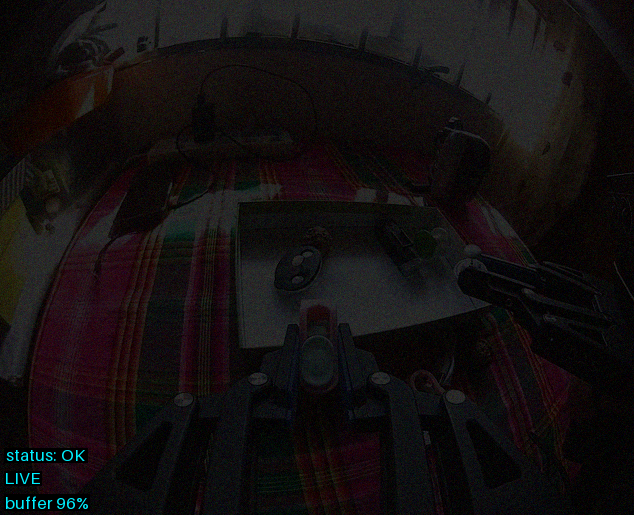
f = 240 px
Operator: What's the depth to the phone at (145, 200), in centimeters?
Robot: 24.0 centimeters.
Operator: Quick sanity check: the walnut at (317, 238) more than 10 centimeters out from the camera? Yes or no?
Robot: Yes.
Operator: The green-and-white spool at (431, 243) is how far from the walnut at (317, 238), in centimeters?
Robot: 12.6 centimeters.
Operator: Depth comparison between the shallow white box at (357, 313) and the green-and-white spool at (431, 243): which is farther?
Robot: The green-and-white spool.
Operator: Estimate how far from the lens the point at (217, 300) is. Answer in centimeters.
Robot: 18.9 centimeters.
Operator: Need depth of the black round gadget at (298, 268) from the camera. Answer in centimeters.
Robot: 20.1 centimeters.
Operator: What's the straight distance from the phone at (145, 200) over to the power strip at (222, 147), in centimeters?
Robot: 16.2 centimeters.
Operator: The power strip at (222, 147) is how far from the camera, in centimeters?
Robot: 34.0 centimeters.
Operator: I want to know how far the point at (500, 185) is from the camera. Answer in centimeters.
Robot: 60.6 centimeters.
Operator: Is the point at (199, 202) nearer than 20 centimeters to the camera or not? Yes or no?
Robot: No.
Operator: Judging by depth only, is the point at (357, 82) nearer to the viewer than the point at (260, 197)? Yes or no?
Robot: No.
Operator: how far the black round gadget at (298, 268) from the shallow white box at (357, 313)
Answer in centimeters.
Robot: 6.2 centimeters.
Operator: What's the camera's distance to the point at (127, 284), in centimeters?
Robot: 18.0 centimeters.
